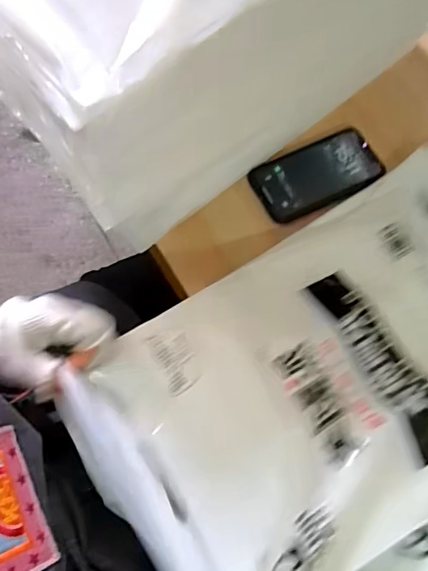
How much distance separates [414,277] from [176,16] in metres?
0.35

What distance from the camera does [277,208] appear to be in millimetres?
553

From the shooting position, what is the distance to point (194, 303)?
450mm

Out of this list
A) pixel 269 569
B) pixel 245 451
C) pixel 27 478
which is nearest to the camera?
pixel 27 478

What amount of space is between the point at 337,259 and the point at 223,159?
15.8cm

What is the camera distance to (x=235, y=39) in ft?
1.10

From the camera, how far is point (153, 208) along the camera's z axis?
0.48 meters

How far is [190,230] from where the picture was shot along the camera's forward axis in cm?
53.1

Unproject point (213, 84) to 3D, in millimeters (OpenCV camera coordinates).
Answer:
(-1, -150, 366)

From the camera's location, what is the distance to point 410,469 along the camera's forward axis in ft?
1.41

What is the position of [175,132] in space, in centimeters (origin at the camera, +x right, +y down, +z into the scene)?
(-3.1, -12.2, 38.9)

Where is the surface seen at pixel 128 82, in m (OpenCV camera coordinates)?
(-0.051, -0.121, 0.289)

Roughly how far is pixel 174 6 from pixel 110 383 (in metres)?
0.27

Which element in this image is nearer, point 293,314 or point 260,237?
point 293,314

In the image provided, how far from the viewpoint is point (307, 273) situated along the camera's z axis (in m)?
0.50

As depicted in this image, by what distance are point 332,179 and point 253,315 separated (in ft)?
0.71

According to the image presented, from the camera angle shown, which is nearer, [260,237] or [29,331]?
[29,331]

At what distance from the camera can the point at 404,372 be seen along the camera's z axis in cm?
46.2

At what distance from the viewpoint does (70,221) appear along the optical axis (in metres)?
1.45

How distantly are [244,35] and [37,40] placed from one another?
5.44 inches

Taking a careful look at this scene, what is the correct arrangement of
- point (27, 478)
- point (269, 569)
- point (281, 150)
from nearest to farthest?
point (27, 478) < point (269, 569) < point (281, 150)

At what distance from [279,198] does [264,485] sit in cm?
31.6

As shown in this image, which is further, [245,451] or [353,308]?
[353,308]
